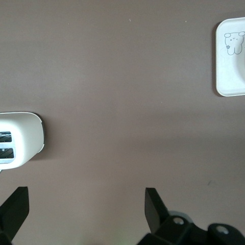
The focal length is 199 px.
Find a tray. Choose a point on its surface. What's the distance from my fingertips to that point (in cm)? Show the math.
Where the fingertips would meet: at (86, 199), depth ≈ 16.4 cm
Tray: at (233, 67), depth ≈ 58.5 cm
Ahead = object depth - fingertip depth = 58.5 - 16.4 = 42.1 cm
Right of the fingertips ≈ 41.1 cm
Down from the fingertips ≈ -23.4 cm
Distance = √(ahead² + right² + down²) = √(42.1² + 41.1² + (-23.4)²) = 63.3 cm
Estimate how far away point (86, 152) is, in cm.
64.4
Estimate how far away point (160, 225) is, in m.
0.11
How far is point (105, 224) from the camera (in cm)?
68.2
